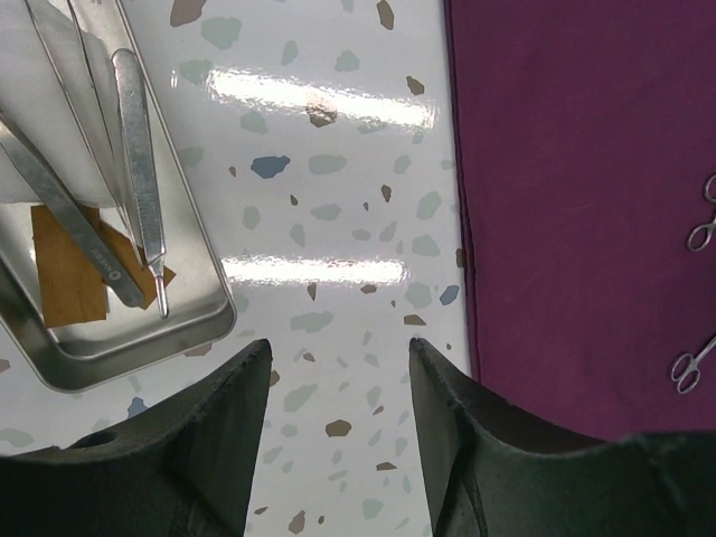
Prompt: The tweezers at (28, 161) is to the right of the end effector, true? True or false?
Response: False

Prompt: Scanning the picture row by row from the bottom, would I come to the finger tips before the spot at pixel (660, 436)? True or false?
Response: False

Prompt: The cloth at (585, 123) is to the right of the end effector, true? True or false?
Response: True

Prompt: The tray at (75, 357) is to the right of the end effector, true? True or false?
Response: False

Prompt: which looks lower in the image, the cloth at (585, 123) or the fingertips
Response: The fingertips

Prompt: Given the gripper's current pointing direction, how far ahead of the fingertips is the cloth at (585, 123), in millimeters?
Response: Approximately 183 mm

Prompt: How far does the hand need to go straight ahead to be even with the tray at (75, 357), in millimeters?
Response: Approximately 32 mm

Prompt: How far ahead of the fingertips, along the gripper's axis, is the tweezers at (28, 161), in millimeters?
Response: Approximately 67 mm

